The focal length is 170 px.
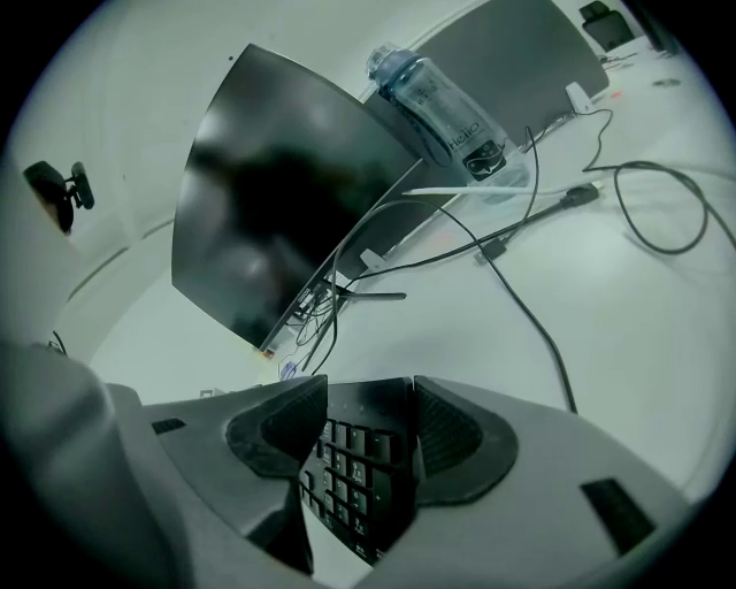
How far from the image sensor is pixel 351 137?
19.2 cm

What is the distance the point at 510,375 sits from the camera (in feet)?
0.271

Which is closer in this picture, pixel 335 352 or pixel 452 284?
pixel 452 284

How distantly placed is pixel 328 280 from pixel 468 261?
32.9cm

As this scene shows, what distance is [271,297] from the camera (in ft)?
1.161

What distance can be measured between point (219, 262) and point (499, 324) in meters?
0.482

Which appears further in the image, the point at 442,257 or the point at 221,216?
the point at 221,216

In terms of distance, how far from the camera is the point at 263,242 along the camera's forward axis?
0.283 meters

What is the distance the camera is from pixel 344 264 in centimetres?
45.7

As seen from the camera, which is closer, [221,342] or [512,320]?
[512,320]

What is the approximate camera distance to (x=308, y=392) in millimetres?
75

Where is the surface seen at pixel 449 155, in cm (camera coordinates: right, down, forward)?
(9.9, -17.2, 17.4)

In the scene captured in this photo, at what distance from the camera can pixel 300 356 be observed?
52.2 cm

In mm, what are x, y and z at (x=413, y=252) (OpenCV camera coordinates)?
(81, -76, 318)

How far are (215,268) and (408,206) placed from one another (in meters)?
0.449

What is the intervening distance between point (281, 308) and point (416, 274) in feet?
0.996

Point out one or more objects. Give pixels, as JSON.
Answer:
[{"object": "keyboard", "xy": [362, 460]}]

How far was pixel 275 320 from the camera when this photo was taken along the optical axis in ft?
1.290
